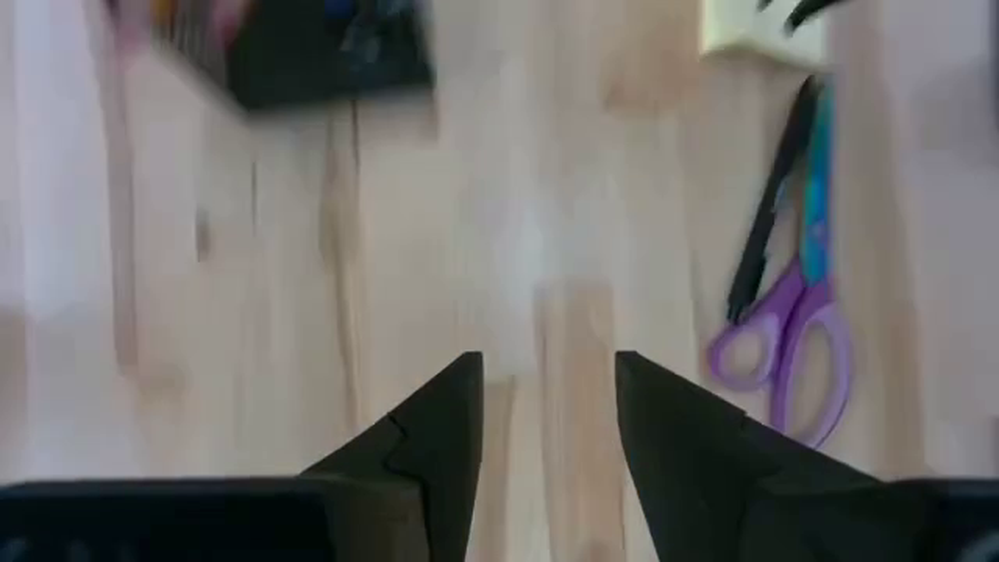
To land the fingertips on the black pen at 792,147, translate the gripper 14.7 centimetres to the right, 3.3 centimetres up and 18.8 centimetres forward.
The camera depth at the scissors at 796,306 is 26.9 centimetres.
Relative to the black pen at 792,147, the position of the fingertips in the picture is lower.
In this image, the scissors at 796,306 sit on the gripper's right.
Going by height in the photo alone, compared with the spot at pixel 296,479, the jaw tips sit higher.
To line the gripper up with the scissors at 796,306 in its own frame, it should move 14.6 centimetres to the right and 4.7 centimetres down.
